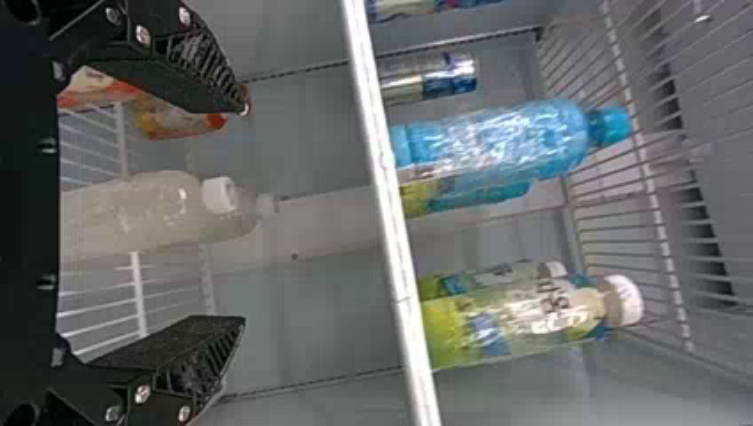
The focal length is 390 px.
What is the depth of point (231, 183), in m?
0.33
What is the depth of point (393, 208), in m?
0.25
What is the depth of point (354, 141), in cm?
60.5
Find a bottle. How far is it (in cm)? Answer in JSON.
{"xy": [499, 323], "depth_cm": 29.2}
